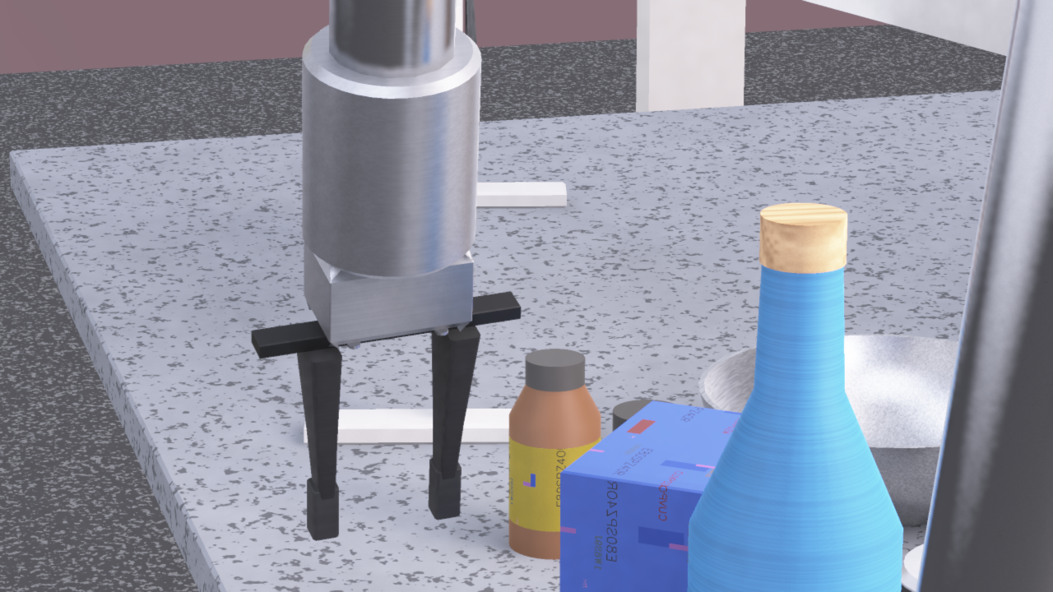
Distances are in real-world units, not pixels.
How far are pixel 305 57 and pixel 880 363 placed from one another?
70.9cm

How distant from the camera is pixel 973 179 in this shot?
2.382m

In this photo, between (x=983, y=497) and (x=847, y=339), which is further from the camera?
(x=847, y=339)

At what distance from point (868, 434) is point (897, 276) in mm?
362

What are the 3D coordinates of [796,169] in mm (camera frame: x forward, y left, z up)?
(2409, -198, 92)

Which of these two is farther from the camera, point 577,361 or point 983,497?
point 577,361

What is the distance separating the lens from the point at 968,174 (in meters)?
2.396

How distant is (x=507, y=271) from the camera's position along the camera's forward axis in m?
2.151

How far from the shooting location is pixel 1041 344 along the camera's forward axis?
88.2 cm

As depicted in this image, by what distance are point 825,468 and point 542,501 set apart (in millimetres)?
517

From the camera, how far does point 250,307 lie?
6.803 ft

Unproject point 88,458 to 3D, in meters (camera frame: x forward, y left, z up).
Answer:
(3.902, 0.519, -0.192)

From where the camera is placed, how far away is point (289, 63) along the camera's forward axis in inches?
234.81

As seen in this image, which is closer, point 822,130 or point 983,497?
point 983,497

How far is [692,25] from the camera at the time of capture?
12.480 feet

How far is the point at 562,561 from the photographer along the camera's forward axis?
4.113ft

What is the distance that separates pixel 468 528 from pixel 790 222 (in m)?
0.600

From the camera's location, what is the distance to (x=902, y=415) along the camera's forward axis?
1.798 meters

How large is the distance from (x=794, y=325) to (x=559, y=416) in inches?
20.06

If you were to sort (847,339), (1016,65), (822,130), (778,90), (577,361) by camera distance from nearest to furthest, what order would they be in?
(1016,65), (577,361), (847,339), (822,130), (778,90)

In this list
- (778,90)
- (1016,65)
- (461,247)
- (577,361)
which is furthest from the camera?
(778,90)

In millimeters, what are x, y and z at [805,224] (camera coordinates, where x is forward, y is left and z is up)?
(1123, -95, 24)

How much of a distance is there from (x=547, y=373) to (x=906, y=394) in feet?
0.852
